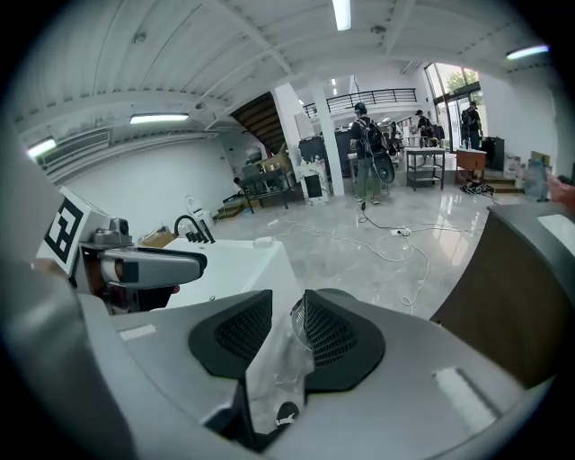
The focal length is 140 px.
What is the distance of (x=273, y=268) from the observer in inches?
23.83

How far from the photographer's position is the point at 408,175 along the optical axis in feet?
6.730

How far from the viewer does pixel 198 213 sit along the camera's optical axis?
122.15 inches

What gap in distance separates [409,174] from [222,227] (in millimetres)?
4097

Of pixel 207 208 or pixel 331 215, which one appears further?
pixel 207 208

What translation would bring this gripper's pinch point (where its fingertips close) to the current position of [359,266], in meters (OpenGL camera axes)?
(0.619, -0.288, -0.942)

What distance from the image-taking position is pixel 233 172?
176.69 inches

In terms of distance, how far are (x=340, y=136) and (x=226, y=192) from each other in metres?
3.696

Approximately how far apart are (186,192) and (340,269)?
3878 mm

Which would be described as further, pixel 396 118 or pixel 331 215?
pixel 396 118

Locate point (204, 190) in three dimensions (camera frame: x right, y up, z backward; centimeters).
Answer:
(-240.9, 104.8, -351.0)

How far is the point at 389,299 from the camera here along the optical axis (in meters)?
0.715

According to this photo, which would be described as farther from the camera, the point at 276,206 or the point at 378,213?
the point at 276,206

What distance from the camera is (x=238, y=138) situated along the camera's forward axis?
4.319 meters

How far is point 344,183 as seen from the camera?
2619 millimetres

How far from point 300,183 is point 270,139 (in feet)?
7.197

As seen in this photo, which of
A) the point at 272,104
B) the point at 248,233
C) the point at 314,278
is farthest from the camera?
the point at 272,104

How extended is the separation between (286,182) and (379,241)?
2.276 meters

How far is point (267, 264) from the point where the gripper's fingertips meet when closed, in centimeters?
48.0

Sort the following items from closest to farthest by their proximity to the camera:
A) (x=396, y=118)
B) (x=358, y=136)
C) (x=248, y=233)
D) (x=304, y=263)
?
1. (x=304, y=263)
2. (x=358, y=136)
3. (x=248, y=233)
4. (x=396, y=118)

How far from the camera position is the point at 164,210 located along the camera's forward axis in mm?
2542

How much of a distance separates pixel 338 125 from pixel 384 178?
20.688 ft

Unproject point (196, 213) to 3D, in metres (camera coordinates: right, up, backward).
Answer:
(-2.343, 0.329, -3.099)

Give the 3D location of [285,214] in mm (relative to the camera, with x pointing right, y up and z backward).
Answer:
(-45, 224, -2531)

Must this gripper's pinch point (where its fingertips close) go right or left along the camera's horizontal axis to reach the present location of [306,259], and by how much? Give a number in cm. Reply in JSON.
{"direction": "right", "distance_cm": 19.9}

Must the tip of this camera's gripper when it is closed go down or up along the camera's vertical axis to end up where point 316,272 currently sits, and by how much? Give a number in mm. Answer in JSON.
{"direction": "down", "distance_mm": 354}

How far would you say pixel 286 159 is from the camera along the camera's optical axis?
291.4 cm
